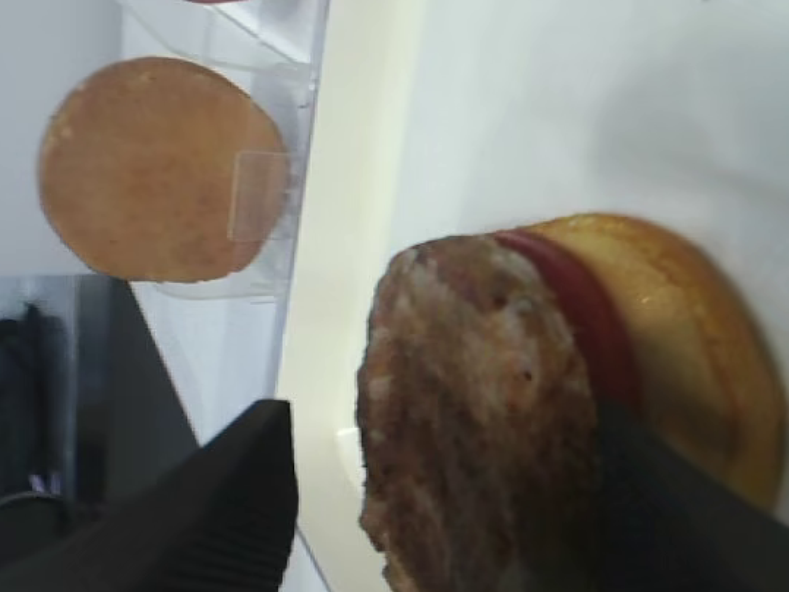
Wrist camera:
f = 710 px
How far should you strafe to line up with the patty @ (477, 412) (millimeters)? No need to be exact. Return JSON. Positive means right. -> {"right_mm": 7}
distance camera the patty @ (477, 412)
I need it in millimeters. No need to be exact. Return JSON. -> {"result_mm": 122}
